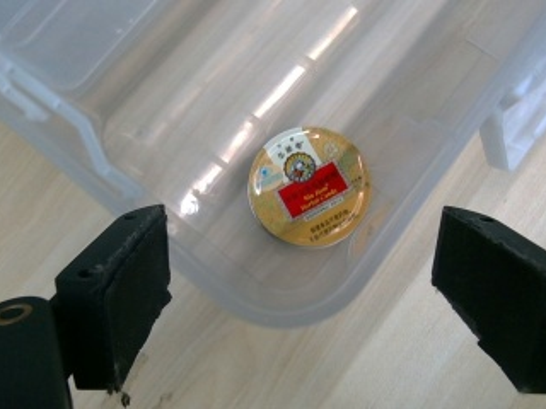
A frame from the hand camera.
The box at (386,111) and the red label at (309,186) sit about 8.1 centimetres from each other.
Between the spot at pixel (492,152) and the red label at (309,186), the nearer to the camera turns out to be the spot at pixel (492,152).
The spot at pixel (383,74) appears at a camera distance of 24.8 centimetres.
